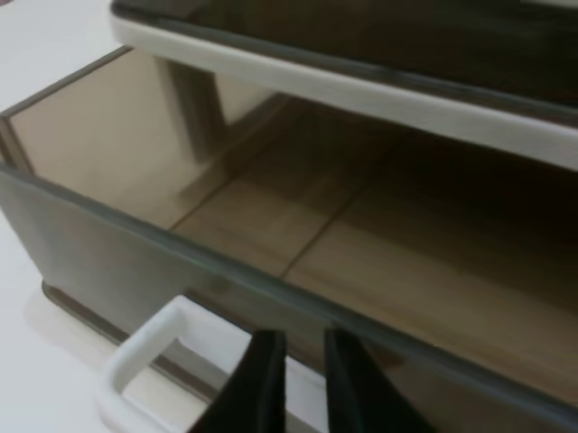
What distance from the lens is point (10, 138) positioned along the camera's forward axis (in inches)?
8.42

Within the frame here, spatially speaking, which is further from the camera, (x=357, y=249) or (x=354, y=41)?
(x=357, y=249)

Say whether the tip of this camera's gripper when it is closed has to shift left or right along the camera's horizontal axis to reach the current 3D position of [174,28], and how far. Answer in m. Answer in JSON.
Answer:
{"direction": "left", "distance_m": 0.048}

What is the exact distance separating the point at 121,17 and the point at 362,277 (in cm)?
15.0

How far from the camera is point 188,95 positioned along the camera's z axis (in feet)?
0.909

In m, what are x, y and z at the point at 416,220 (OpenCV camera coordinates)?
(0.060, 0.001, 0.264)

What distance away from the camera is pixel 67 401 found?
21.2 cm

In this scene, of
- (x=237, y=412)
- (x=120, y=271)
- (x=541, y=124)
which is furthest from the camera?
(x=120, y=271)

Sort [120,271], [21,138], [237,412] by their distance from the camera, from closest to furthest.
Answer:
[237,412] → [120,271] → [21,138]

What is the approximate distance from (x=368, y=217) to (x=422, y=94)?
0.113 meters

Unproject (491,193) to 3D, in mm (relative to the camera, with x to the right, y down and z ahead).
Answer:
(99, -12, 272)

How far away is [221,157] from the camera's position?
302 millimetres

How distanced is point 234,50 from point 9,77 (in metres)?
0.294

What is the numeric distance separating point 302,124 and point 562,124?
0.652 feet

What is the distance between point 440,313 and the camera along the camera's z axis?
22.4 centimetres

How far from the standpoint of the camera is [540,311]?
22.0cm

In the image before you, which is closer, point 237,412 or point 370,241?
point 237,412

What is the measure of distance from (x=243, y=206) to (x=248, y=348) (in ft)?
0.593

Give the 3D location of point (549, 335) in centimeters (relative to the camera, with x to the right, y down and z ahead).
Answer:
(9.9, 4.5, 21.2)

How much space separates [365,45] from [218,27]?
6.0 cm

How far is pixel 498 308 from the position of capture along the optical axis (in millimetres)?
223

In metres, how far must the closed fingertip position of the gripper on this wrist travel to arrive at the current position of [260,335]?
0.013

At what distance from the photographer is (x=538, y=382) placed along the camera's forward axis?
0.652ft

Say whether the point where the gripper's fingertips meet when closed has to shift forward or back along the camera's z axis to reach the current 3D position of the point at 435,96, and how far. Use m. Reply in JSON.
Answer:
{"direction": "forward", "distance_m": 0.039}

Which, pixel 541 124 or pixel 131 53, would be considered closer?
pixel 541 124

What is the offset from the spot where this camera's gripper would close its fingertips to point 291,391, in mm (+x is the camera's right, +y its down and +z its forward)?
(-2, 12, 13)

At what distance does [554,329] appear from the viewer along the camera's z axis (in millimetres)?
214
